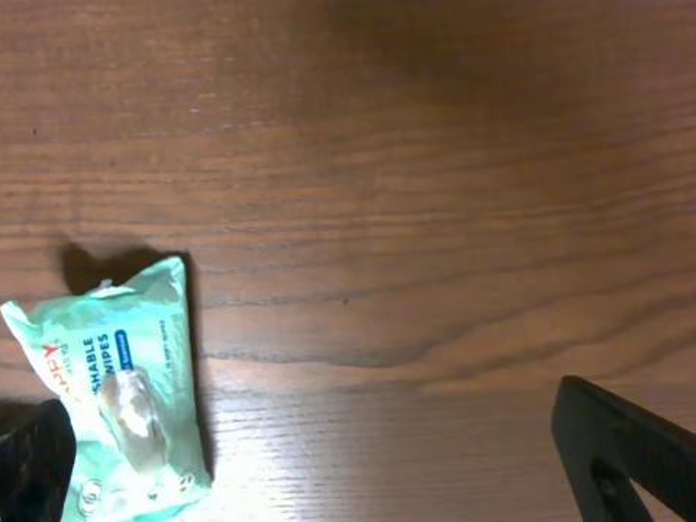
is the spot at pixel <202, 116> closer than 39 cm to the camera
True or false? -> True.
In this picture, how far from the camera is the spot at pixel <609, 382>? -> ~25.2 cm.
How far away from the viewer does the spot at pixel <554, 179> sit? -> ~23.6 cm.
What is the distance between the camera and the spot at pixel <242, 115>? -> ~21.7 cm.
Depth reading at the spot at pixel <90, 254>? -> ~21.7 cm.
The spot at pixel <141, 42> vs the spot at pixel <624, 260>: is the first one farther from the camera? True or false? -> False.
